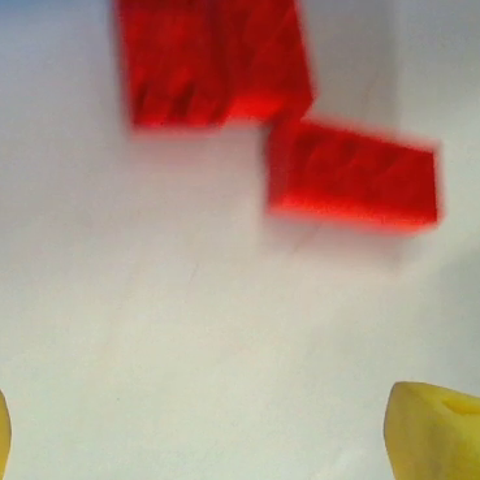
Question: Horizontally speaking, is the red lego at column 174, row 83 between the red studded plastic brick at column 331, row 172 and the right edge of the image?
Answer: no

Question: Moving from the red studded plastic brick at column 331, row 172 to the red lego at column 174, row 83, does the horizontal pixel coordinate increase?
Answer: no

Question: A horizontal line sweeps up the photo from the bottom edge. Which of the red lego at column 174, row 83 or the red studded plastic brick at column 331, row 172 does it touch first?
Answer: the red studded plastic brick

